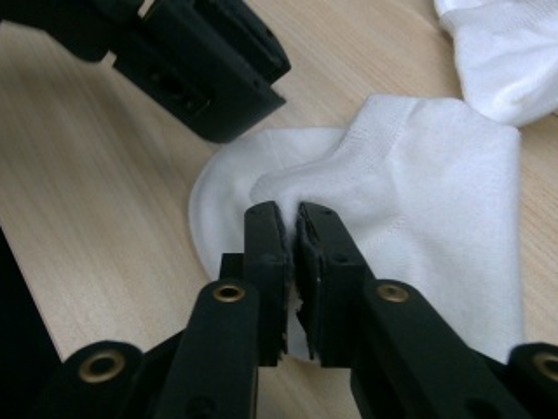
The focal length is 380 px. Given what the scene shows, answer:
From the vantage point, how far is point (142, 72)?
0.279 ft

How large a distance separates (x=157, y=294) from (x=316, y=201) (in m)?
0.058

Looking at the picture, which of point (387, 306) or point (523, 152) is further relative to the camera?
point (523, 152)

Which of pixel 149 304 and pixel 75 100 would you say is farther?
pixel 75 100

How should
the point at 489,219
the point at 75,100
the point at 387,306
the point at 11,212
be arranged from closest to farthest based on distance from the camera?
the point at 387,306 → the point at 489,219 → the point at 11,212 → the point at 75,100

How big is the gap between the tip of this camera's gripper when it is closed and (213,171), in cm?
3.3

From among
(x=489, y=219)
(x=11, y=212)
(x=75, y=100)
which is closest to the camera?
(x=489, y=219)

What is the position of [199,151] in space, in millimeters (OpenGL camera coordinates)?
(-30, 22, -140)

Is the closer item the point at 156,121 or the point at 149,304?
the point at 149,304

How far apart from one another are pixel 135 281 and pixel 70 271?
22 mm

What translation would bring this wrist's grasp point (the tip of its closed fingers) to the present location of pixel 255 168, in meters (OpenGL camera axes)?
(-0.009, 0.021, -0.006)

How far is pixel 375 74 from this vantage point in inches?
6.28

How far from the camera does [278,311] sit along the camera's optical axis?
0.248 ft

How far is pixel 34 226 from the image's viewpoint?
0.124m

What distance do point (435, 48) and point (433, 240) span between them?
109 millimetres

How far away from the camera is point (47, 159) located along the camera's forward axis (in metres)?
0.136

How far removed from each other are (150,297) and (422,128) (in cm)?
9.4

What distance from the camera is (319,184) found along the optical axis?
10.0 cm

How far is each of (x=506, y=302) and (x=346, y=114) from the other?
88 millimetres

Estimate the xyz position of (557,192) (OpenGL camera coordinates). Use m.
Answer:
(0.097, 0.006, -0.138)

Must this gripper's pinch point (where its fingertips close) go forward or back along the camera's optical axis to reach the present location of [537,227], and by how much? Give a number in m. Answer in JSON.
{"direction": "forward", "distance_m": 0.019}

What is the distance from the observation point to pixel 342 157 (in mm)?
106

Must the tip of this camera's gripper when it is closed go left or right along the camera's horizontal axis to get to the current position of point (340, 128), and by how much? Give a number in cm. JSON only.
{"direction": "right", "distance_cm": 1.9}

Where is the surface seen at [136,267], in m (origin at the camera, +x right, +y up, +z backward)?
(-0.046, -0.019, -0.119)

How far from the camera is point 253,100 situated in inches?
3.63

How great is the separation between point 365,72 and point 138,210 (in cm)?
10.7

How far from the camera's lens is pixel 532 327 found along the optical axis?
11.7 cm
